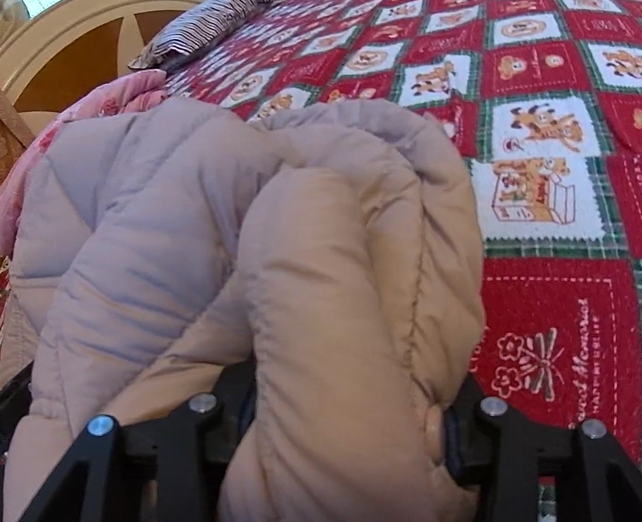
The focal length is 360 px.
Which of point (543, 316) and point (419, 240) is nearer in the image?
point (419, 240)

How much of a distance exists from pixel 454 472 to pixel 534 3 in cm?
50.8

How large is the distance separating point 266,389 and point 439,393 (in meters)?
0.042

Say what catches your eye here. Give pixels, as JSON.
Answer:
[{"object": "coat", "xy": [331, 259]}]

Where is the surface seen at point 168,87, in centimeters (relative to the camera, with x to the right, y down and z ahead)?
(-46.7, -51.0, 89.9)

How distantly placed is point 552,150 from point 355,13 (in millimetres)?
559

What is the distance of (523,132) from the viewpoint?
0.633 feet

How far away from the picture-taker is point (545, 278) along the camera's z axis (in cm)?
13.6

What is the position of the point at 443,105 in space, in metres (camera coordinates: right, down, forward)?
(0.097, -0.126, 0.254)

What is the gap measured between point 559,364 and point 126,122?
235mm

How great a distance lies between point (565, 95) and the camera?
0.193 m

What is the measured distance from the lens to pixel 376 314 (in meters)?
0.071

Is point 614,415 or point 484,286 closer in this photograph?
point 614,415

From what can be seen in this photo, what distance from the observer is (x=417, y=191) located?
102 mm

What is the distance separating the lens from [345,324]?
6.8 centimetres

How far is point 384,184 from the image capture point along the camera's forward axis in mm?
105

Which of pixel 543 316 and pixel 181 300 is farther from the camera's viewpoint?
pixel 543 316

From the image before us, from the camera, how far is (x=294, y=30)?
63.4cm
